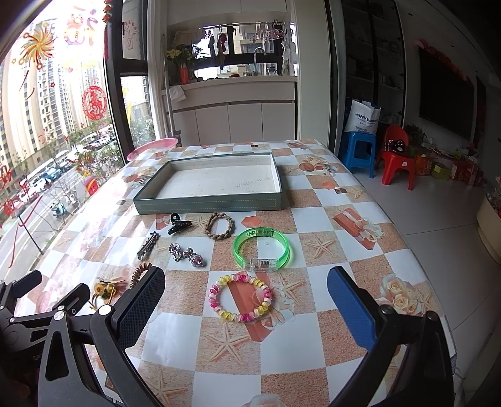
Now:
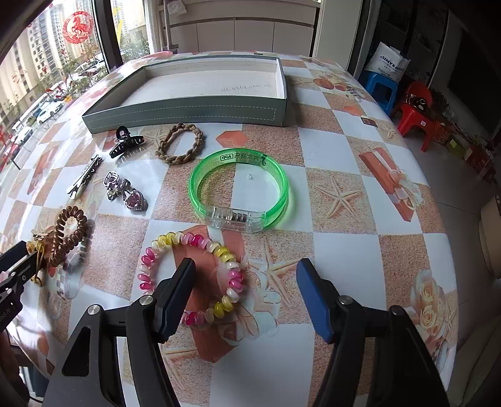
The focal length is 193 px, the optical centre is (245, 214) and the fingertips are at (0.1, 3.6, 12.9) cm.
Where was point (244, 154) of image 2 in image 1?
[261, 230]
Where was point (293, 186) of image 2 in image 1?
[292, 245]
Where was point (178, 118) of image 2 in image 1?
[212, 209]
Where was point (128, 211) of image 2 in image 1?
[192, 267]
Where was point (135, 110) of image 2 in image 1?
[178, 202]
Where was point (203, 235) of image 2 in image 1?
[245, 275]
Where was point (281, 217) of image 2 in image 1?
[287, 261]
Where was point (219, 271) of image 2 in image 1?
[257, 292]
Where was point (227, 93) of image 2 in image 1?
[241, 190]
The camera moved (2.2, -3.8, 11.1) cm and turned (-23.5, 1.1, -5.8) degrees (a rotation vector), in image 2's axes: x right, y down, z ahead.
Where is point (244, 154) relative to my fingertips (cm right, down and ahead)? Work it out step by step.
Same point in image 1: (261, 230)
Lens distortion: small
Without the rotation = (261, 230) rotated by (23.5, -1.1, 5.8) degrees = (260, 150)
Disparity in x = 260 − 244 = 16 px
Pixels from centre = 260 − 245 = 15 px
Depth = (focal length × move right − pixels from centre × move ahead) / disparity = (193 × 2.2 − 15 × 11.1) / 16 = (424.6 − 166.5) / 16 = 258.1 / 16 = 16.1 cm
Right of the camera ≈ -0.1 cm
Down from the camera ≈ -5.2 cm
Offset = (right, down, depth) − fingertips = (-0.1, -5.2, 16.1) − (0.1, 3.6, 12.9) = (-0.2, -8.8, 3.2) cm
Is that point where the fingertips would close? no
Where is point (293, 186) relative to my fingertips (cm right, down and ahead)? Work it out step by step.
Same point in image 1: (292, 245)
Lens distortion: too large to triangulate
Estimated depth ≈ 16.0 cm
Right of the camera = (x − centre x) × depth / focal length = (293 − 245) × 16.0 / 193 = 4.0 cm
Down from the camera = (y − centre y) × depth / focal length = (186 − 214) × 16.0 / 193 = -2.3 cm
Offset = (right, down, depth) − fingertips = (4.0, -2.3, 16.0) − (0.1, 3.6, 12.9) = (3.9, -5.9, 3.1) cm
Is that point where the fingertips would close? no
